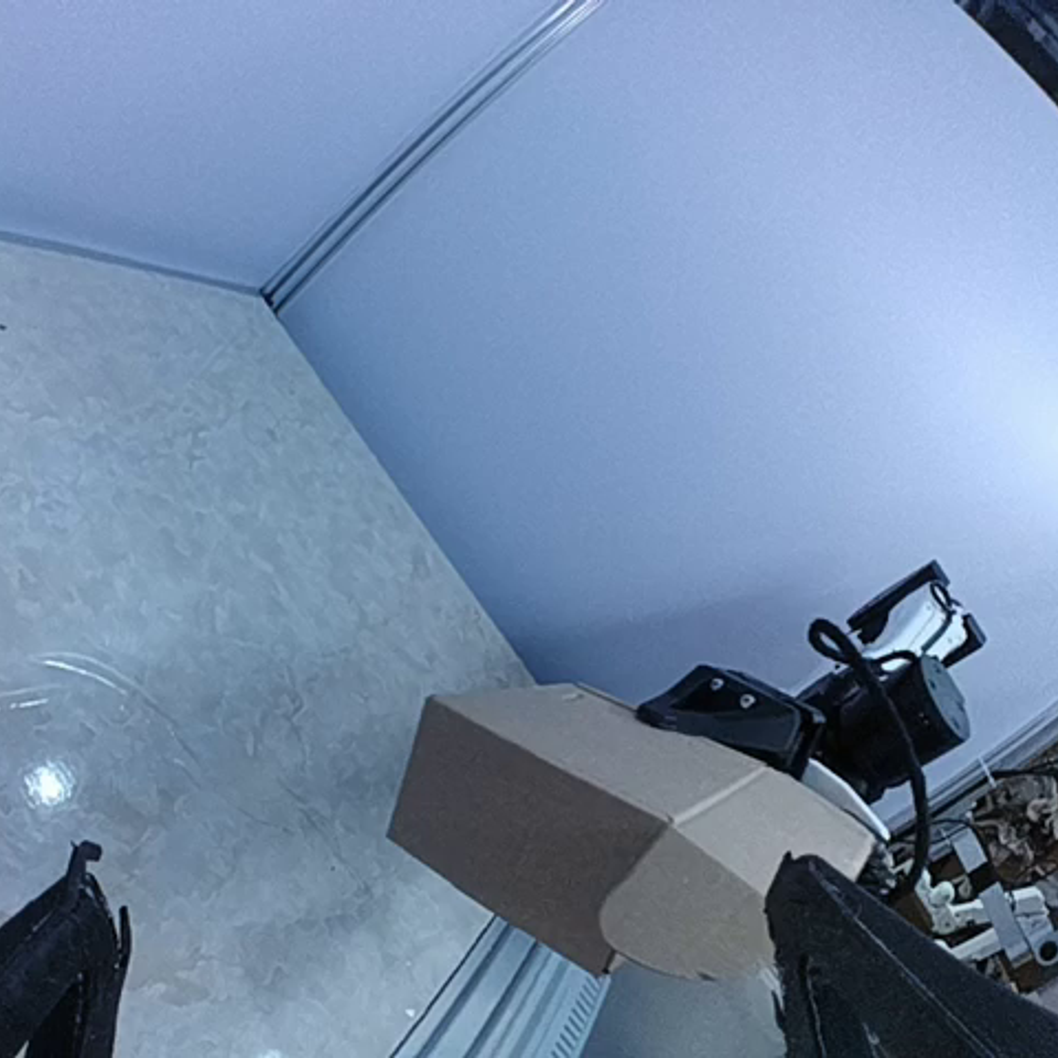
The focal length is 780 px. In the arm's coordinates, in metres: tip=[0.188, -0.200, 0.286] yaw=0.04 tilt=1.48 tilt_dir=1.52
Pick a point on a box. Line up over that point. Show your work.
Box: pixel (622, 838)
Where the gripper would land: left of the image
Error right in the image ≈ 0.114 m
Error up in the image ≈ 0.080 m
Image right, in the arm's axes = (cos(yaw), sin(yaw)) = (cos(0.04), sin(0.04)) = (0.999, 0.040)
Image up, in the arm's axes = (-sin(yaw), cos(yaw)) = (-0.040, 0.999)
Move = error right × image right + error up × image up = 0.114 × (0.999, 0.040) + 0.080 × (-0.040, 0.999) = (0.111, 0.084) m
Target = tip + move = (0.188, -0.200) + (0.111, 0.084) = (0.299, -0.116) m
Distance to move = √(0.111² + 0.084²) = 0.139 m
Lined up before moving (within 0.02 m)? 0.139 ≥ 0.02, so no
